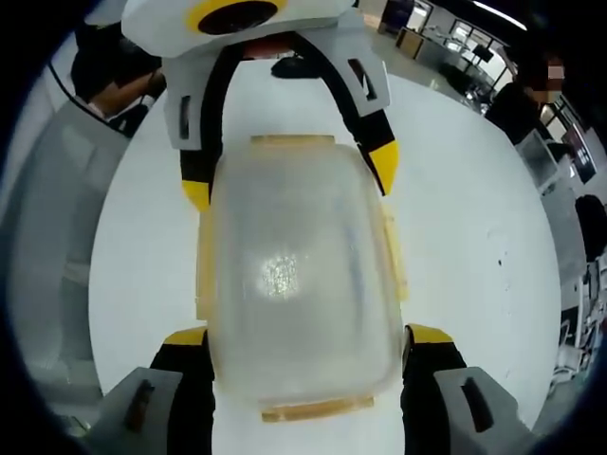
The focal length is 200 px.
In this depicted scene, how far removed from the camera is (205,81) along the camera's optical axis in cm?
6.6

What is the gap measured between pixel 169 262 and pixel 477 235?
0.389 metres

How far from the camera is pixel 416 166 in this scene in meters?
0.240

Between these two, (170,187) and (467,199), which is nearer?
(170,187)

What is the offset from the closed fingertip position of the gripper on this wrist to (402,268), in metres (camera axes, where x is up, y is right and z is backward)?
(0.021, 0.084, -0.052)

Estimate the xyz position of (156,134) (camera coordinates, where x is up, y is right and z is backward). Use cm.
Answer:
(15.6, -23.3, -22.0)

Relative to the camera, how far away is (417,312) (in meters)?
0.170

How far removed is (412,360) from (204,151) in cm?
15.7

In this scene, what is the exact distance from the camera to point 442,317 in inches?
6.66

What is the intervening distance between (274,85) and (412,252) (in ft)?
1.104

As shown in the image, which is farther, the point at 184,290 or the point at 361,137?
the point at 184,290

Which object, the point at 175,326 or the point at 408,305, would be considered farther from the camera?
the point at 408,305

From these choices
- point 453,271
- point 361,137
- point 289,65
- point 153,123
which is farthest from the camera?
point 289,65

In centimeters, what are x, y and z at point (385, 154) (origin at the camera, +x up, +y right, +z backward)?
(4.6, 4.6, -10.3)

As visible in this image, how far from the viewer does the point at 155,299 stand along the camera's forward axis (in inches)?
5.81

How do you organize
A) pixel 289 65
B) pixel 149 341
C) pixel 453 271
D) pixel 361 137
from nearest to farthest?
pixel 361 137, pixel 149 341, pixel 453 271, pixel 289 65

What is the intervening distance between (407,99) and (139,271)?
0.540 metres

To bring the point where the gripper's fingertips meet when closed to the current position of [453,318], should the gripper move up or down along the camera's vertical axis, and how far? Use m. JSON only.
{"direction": "down", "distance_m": 0.042}

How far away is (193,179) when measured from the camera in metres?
0.112

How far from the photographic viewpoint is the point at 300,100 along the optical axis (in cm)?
26.5

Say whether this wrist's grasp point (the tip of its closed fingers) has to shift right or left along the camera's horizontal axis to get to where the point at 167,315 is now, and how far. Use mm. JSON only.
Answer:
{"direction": "left", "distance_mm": 141}

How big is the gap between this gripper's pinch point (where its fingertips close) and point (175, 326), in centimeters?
13.5

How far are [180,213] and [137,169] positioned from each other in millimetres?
123

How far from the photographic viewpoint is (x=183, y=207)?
0.184m

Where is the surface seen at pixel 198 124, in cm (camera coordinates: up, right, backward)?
(5.7, -5.6, -8.3)

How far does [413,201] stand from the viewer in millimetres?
216

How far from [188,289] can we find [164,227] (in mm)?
72
